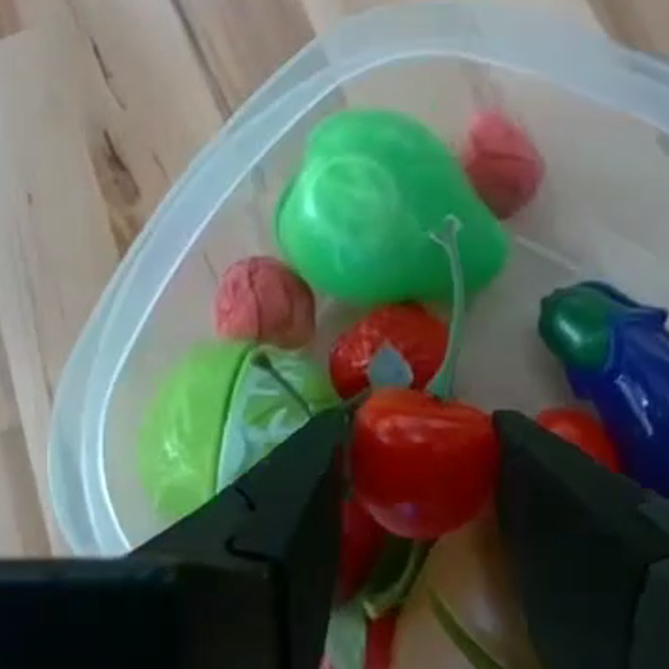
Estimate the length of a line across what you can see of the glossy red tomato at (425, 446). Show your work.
True size ~ 2.4 cm
Endpoints: (420, 540), (428, 395)
Apparent size = sqrt((428 - 420)**2 + (540 - 395)**2) = 145 px
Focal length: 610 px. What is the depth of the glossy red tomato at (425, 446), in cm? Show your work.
Distance = focal length * true size / apparent size = 610 * 2.4 / 145 = 10.1 cm
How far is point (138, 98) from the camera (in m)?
0.180
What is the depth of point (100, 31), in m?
0.185
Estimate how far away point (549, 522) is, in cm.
7.9
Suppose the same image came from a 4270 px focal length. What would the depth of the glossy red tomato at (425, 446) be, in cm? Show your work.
Distance = focal length * true size / apparent size = 4270 * 2.4 / 145 = 70.7 cm
